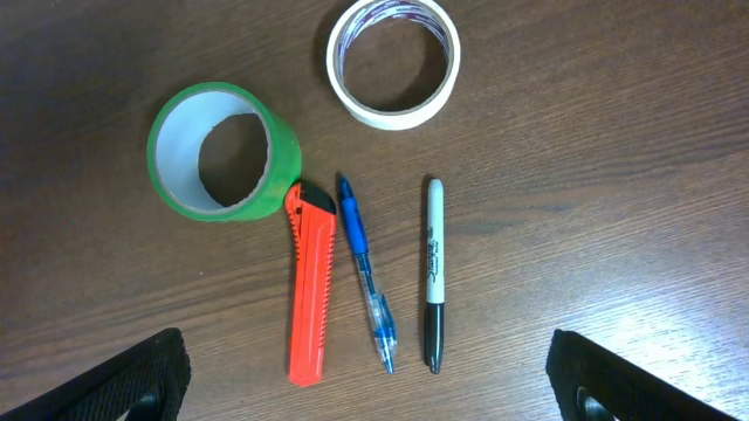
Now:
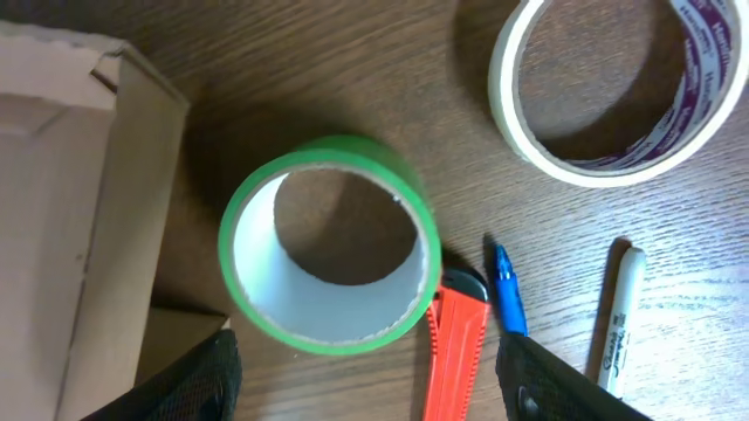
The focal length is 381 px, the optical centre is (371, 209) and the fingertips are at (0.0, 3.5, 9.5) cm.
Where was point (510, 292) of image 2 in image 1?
[351, 209]
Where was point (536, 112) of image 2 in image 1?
[364, 90]
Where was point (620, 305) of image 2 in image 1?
[430, 221]
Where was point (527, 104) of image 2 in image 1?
[357, 87]
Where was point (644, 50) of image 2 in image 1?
[421, 57]
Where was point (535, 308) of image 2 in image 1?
[375, 231]
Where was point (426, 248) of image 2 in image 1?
[269, 140]
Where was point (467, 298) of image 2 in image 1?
[318, 210]
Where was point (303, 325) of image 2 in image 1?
[193, 201]
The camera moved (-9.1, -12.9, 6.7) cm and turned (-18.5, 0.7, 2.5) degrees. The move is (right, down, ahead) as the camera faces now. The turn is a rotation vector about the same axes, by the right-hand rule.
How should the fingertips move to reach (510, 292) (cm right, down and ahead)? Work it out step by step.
Same point in image 1: (351, 209)
Lens distortion: small
Without the rotation = (351, 209) rotated by (18.5, -0.7, -2.5) degrees = (342, 83)
Parallax in y = 83 − 292 = -209 px
Pixels from centre = 83 − 209 = -126 px
Depth = (focal length × move down − pixels from centre × move ahead) ÷ parallax = (381 × (-12.9) − (-126) × 6.7) ÷ (-209) = (-4914.9 − (-844.2)) ÷ (-209) = -4070.7 ÷ (-209) = 19.5 cm
Right of the camera = (x − centre x) × depth ÷ focal length = (510 − 371) × 19.5 ÷ 381 = 7.1 cm
Down from the camera = (y − centre y) × depth ÷ focal length = (292 − 209) × 19.5 ÷ 381 = 4.2 cm
Offset = (right, down, depth) − fingertips = (7.1, 4.2, 19.5) − (0.0, 3.5, 9.5) = (7.1, 0.7, 10.0) cm
If I closed now, would that point be between the fingertips? no
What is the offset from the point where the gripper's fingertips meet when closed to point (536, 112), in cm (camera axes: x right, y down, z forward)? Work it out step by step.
Same point in image 1: (364, 90)
Lens distortion: small
Without the rotation = (364, 90) rotated by (18.5, -0.7, -2.5) degrees = (349, -66)
Parallax in x = 349 − 536 = -187 px
Pixels from centre = 349 − 371 = -22 px
Depth = (focal length × move right − pixels from centre × move ahead) ÷ parallax = (381 × (-9.1) − (-22) × 6.7) ÷ (-187) = (-3467.1 − (-147.4)) ÷ (-187) = -3319.7 ÷ (-187) = 17.8 cm
Right of the camera = (x − centre x) × depth ÷ focal length = (536 − 371) × 17.8 ÷ 381 = 7.7 cm
Down from the camera = (y − centre y) × depth ÷ focal length = (112 − 209) × 17.8 ÷ 381 = -4.5 cm
Offset = (right, down, depth) − fingertips = (7.7, -4.5, 17.8) − (0.0, 3.5, 9.5) = (7.7, -8.0, 8.3) cm
If I closed now, would that point be between the fingertips? no
